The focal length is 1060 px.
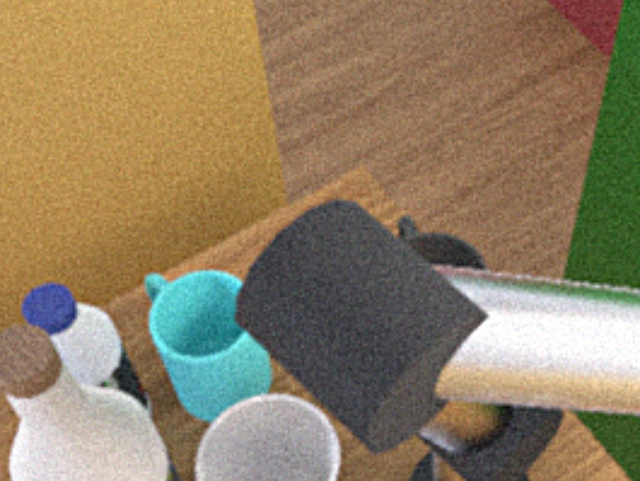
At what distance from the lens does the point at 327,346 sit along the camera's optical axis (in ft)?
1.260

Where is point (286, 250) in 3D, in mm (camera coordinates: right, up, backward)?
(-12, -4, -398)

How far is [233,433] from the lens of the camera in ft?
2.385

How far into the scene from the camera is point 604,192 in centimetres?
121.6

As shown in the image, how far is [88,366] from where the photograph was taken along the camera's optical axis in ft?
2.340

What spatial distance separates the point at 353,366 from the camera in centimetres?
37.8

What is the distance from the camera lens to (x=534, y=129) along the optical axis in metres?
2.072

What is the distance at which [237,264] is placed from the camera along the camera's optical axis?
891 millimetres

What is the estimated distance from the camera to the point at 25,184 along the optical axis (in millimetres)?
1037

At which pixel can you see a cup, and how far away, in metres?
(271, 472), 0.784 metres

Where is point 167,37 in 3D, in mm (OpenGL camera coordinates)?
(-135, 184, -996)
